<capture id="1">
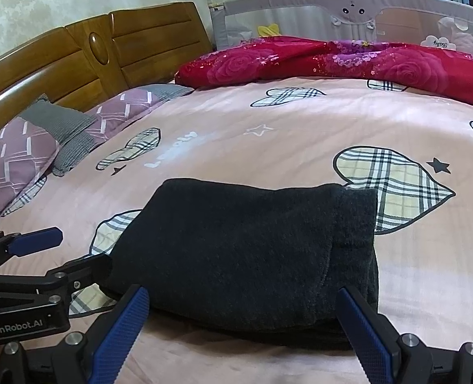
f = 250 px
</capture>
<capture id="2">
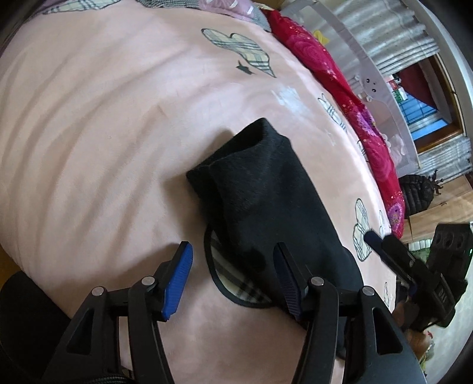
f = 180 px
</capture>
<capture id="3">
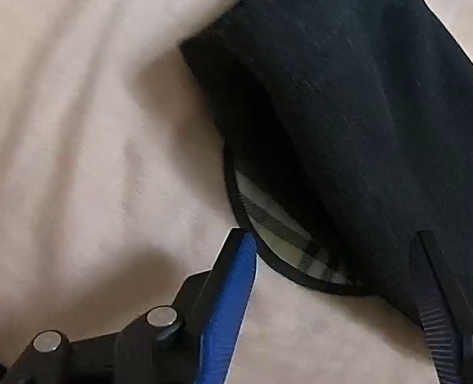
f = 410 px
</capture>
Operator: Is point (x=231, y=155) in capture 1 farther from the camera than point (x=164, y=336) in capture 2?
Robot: yes
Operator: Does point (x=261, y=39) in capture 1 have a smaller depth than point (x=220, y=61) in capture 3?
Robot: no
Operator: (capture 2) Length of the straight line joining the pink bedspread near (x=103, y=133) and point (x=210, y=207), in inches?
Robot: 4.2 inches
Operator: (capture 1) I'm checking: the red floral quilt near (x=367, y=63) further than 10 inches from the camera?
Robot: yes
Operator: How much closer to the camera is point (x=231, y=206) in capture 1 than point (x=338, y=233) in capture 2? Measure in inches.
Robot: 3.0 inches
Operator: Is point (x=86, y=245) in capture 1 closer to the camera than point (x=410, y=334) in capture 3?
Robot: no
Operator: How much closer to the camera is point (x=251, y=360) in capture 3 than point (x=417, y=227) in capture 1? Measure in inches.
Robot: 2.2 inches
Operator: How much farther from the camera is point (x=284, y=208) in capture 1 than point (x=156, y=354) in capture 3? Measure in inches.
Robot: 5.0 inches
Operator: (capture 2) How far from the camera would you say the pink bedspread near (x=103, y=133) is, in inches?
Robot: 4.3 inches
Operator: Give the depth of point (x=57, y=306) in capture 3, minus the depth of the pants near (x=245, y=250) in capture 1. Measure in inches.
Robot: -1.6 inches
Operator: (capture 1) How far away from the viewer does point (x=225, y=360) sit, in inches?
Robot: 6.3 inches
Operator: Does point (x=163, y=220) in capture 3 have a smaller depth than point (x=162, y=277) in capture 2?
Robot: no
